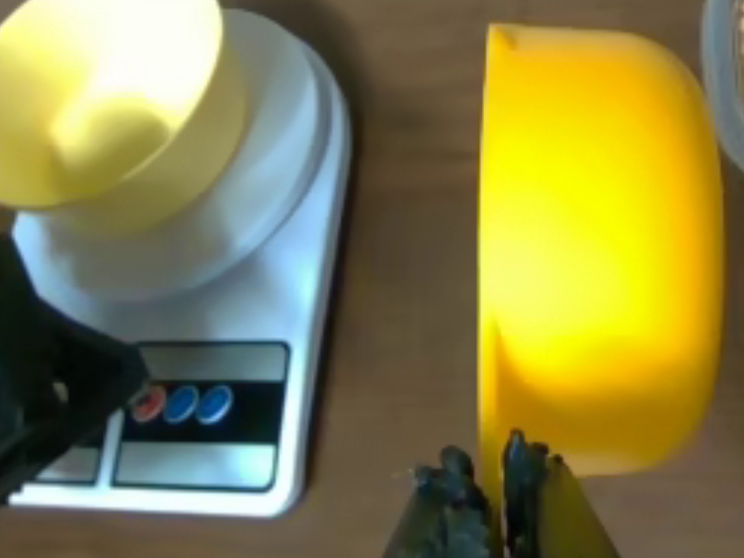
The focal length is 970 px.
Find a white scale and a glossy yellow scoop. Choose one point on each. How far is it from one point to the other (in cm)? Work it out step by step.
White scale: pixel (203, 289), depth ≈ 38.2 cm
Glossy yellow scoop: pixel (600, 200), depth ≈ 10.8 cm
Difference in the image plane ≈ 12.5 cm
Depth difference = 38.2 − 10.8 = 27.4 cm
Straight-line distance = √(difference in the image plane² + depth difference²) = √(12.5² + 27.4²) = 30.1 cm
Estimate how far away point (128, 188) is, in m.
0.35
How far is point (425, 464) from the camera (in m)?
0.35
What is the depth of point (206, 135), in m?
0.36
